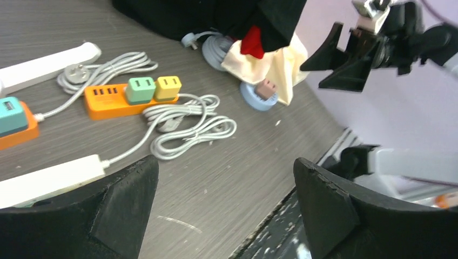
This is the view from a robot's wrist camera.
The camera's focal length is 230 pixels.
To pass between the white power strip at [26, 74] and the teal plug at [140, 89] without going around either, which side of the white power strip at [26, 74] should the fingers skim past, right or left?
Right
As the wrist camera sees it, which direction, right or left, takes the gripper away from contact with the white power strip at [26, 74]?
Right
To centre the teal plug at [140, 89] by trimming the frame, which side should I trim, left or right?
Right
